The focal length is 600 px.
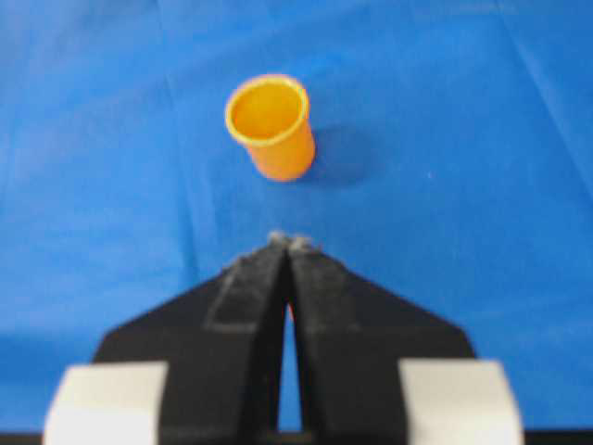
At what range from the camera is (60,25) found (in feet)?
2.01

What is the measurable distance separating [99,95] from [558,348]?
1.425 feet

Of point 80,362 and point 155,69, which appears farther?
point 155,69

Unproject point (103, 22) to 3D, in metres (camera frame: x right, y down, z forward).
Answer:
(-0.189, -0.207, 0.599)

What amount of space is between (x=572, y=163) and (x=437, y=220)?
0.10 meters

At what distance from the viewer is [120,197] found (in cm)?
49.2

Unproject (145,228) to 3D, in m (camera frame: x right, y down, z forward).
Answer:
(-0.116, -0.002, 0.472)

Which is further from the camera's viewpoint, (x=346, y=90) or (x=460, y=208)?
(x=346, y=90)

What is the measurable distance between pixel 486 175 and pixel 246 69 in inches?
8.97

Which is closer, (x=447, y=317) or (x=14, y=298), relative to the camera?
(x=447, y=317)

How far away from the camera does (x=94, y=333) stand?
43.8 centimetres

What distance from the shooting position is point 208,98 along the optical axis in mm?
521

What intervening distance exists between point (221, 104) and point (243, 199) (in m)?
0.10

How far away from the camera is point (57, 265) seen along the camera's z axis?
1.557 ft

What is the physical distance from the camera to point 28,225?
50.1cm

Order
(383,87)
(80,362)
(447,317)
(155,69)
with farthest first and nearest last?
(155,69), (383,87), (80,362), (447,317)

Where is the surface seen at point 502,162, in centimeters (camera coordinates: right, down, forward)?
(14.9, -4.8, 42.8)

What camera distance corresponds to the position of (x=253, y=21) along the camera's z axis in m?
0.55

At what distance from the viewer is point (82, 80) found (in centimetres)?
56.8

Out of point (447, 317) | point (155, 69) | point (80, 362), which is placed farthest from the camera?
point (155, 69)

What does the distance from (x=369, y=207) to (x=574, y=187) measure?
0.14 m

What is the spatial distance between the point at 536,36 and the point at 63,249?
1.344 feet

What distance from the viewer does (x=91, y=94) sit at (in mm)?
557
